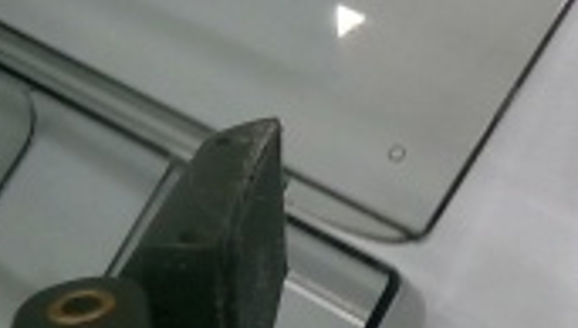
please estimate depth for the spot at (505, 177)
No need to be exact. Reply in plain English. Its depth is about 16 centimetres.
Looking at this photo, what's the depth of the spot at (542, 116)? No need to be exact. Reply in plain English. It's 17 centimetres away.
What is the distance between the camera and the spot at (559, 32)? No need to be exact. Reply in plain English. 17 centimetres.
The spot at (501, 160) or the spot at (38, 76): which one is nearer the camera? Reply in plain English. Pretty sure it's the spot at (501, 160).
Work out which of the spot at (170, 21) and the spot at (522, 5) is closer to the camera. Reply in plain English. The spot at (522, 5), by the look of it.
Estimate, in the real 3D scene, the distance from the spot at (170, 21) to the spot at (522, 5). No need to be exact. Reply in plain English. Straight line: 9 centimetres.
